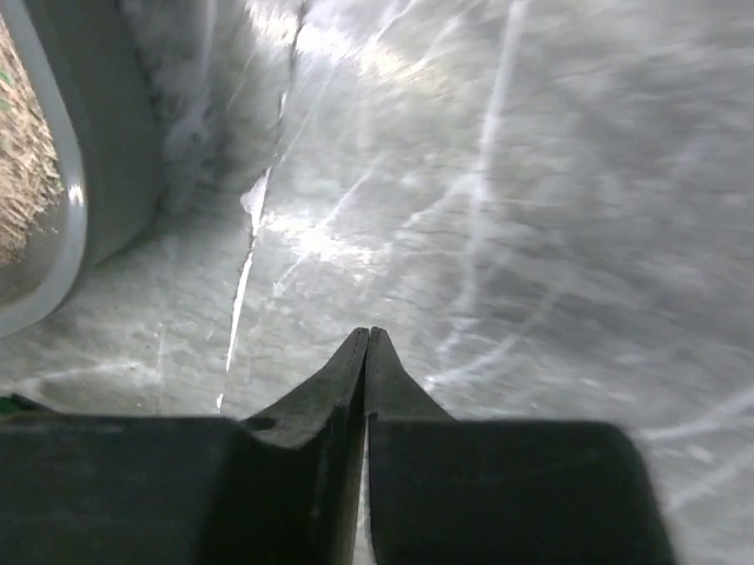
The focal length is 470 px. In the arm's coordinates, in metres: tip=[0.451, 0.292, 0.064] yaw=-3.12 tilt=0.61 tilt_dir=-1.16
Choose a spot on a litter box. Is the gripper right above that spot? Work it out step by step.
Litter box: at (74, 47)
Where the gripper would land: (399, 295)
Gap right in the picture ~ -0.087 m
Gap up in the picture ~ 0.087 m
Picture right, in the arm's axes = (cos(yaw), sin(yaw)) = (cos(-3.12), sin(-3.12)) = (-1.000, -0.022)
Picture up, in the arm's axes = (-sin(yaw), cos(yaw)) = (0.022, -1.000)
Move = gap right * picture right + gap up * picture up = -0.087 * (-1.000, -0.022) + 0.087 * (0.022, -1.000) = (0.089, -0.085) m
New position = tip + move = (0.451, 0.292) + (0.089, -0.085) = (0.540, 0.207) m
Distance to move = sqrt(0.089**2 + (-0.085)**2) = 0.123 m
Lined up (within 0.02 m)? 0.123 >= 0.02, so no
